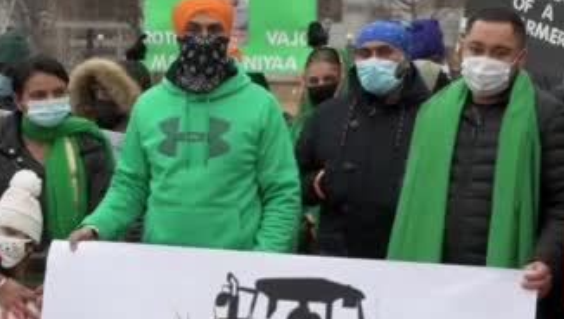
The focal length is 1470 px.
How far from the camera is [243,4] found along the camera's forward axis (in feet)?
30.6

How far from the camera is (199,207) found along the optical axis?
5.14 meters

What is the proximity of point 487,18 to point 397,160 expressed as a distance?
75 centimetres

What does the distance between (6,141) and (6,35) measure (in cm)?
100

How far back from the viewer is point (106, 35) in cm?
6899

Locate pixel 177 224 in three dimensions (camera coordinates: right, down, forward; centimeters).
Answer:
(-37, 23, 515)

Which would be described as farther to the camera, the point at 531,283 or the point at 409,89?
the point at 409,89

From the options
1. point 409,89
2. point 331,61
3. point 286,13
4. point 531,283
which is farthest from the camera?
point 286,13

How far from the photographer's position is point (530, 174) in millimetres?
5051

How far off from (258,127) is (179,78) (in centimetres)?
33

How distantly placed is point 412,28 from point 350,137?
169 cm

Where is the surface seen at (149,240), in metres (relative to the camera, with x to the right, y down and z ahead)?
(-0.47, 0.29, 5.23)

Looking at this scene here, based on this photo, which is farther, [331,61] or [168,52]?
[168,52]

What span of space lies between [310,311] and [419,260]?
2.12ft

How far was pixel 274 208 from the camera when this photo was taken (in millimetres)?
5211

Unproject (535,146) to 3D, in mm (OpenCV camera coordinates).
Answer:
(866, -44, 5065)

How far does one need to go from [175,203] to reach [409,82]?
1.25 m

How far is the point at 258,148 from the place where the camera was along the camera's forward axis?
521cm

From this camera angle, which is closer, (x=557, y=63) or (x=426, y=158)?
(x=426, y=158)

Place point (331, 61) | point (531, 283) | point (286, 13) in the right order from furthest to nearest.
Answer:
point (286, 13), point (331, 61), point (531, 283)

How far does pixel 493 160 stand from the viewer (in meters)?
5.08

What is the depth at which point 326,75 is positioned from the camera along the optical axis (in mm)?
7560

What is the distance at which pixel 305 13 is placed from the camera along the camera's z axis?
927cm
